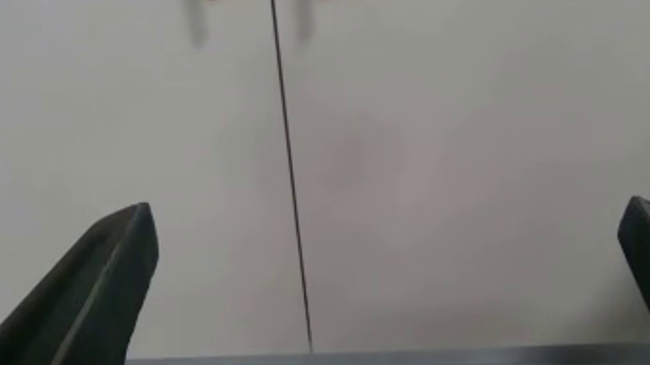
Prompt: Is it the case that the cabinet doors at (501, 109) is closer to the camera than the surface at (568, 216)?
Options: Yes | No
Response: Yes

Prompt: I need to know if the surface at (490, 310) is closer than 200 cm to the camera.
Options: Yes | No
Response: Yes

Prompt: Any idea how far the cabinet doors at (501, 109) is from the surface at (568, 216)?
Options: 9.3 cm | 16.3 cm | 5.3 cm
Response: 16.3 cm

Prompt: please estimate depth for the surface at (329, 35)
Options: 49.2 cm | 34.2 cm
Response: 49.2 cm

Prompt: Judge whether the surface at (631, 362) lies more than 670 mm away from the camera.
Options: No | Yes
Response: Yes

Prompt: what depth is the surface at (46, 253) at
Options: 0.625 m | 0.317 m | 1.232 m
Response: 0.625 m

